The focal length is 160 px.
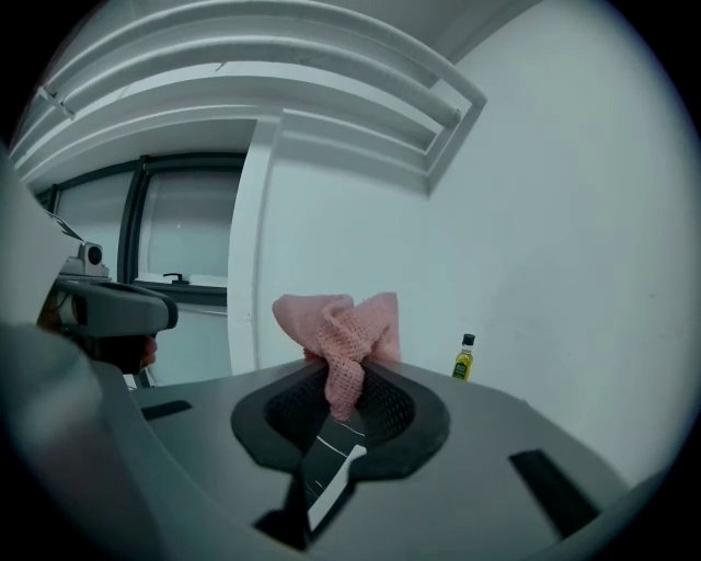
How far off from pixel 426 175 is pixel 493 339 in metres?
1.036

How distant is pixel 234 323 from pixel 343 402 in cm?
71.1

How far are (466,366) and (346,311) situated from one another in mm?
515

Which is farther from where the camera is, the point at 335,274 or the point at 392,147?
the point at 392,147

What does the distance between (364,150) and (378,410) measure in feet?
3.571

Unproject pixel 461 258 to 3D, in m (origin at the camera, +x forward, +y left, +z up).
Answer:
(0.736, -0.572, 0.090)

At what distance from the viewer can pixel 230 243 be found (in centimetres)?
58.8

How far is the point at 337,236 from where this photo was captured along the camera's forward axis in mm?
787

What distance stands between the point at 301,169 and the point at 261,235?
0.377m

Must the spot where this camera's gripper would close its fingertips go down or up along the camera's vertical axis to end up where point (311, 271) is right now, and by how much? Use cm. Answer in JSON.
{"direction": "up", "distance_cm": 7.4}

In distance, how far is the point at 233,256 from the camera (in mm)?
595

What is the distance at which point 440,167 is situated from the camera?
0.833 metres

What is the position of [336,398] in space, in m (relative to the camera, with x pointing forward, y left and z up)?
(0.086, 0.007, -0.073)

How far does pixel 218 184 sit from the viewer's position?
80.5 centimetres

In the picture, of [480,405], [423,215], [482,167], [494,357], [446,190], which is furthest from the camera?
[423,215]

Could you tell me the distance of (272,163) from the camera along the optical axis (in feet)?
2.146

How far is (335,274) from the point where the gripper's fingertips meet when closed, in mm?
688

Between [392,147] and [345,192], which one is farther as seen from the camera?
[392,147]

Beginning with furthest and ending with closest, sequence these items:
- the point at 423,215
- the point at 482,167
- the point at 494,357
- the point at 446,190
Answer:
the point at 423,215 → the point at 446,190 → the point at 482,167 → the point at 494,357

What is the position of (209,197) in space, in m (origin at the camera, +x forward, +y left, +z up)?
(0.796, 0.865, 0.488)

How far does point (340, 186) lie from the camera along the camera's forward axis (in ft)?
2.560

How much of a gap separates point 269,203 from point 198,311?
0.795 meters

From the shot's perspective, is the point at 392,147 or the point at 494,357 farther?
the point at 392,147

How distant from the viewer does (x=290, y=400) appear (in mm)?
62

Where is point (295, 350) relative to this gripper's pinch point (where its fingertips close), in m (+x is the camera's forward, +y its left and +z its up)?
(0.627, 0.247, -0.304)

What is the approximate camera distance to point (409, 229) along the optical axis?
0.920 meters

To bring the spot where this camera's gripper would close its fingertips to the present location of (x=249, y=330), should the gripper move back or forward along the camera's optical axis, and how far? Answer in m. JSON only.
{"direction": "forward", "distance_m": 0.516}
